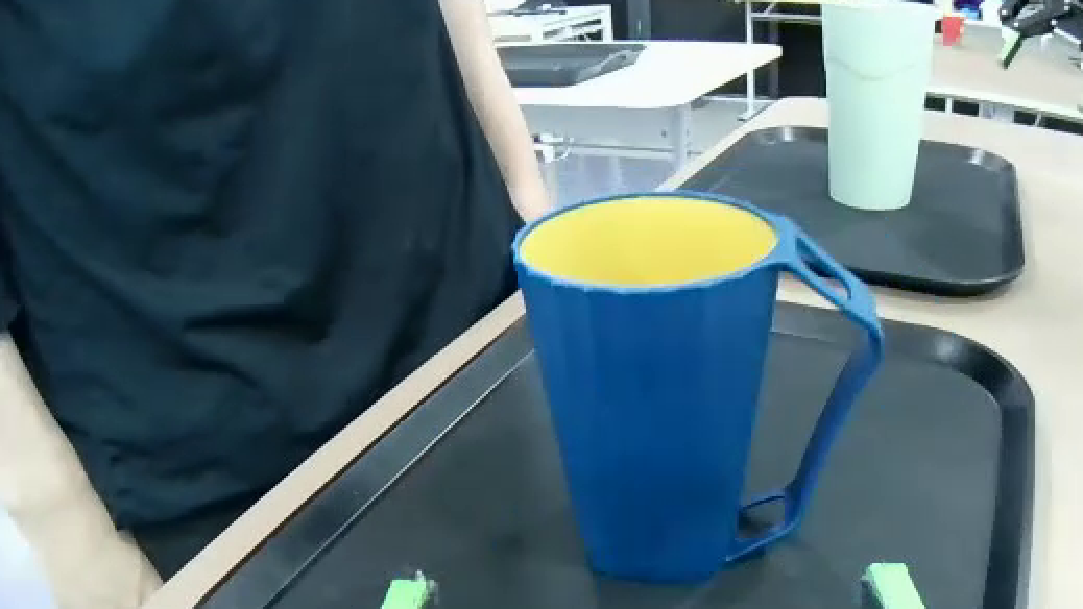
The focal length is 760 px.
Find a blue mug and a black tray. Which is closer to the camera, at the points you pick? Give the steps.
Blue mug: pixel (647, 288), depth ≈ 18.7 cm
Black tray: pixel (950, 245), depth ≈ 50.0 cm
Depths: 18.7 < 50.0
Closer to the camera: blue mug
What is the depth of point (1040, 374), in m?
0.362
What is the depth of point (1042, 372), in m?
0.361
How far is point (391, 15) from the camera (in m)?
0.393
